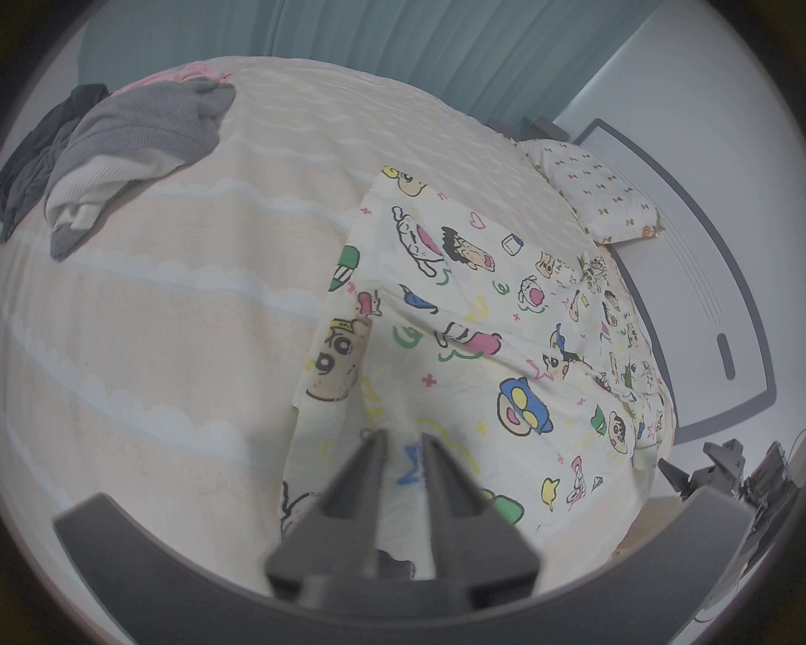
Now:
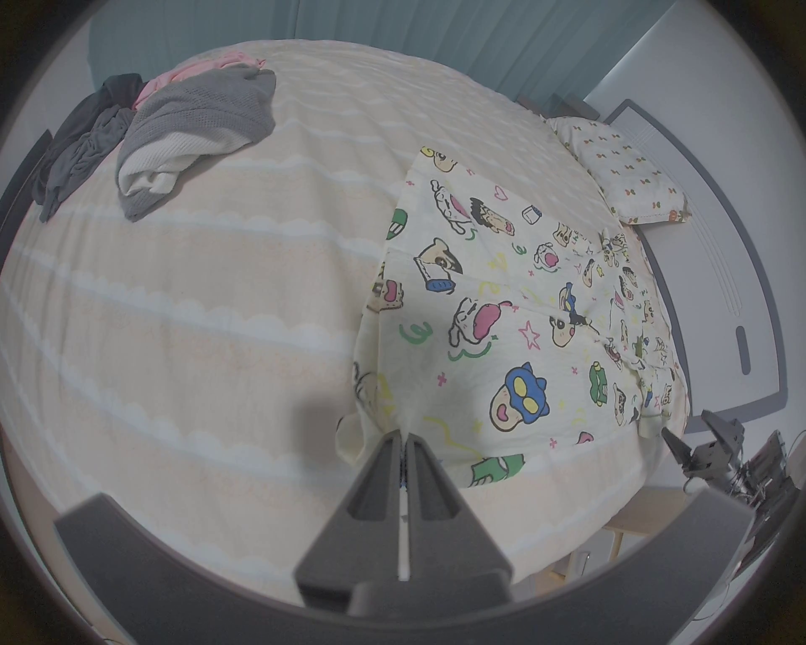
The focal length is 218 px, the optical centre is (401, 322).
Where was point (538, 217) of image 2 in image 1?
[519, 246]
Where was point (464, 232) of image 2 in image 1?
[434, 274]
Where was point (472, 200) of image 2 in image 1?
[445, 230]
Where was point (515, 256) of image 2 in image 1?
[497, 297]
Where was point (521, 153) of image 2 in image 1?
[496, 176]
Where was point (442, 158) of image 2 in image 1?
[408, 179]
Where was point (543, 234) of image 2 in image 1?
[526, 266]
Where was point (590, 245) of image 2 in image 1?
[573, 273]
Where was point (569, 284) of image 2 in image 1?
[559, 324]
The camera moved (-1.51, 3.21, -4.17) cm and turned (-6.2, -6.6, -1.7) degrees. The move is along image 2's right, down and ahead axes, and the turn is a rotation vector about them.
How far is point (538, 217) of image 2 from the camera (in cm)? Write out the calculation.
In image 1: (519, 246)
Lens distortion: too large to triangulate
Depth: about 24.6 cm
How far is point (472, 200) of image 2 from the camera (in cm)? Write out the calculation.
In image 1: (445, 230)
Lens distortion: too large to triangulate
Depth: about 21.9 cm
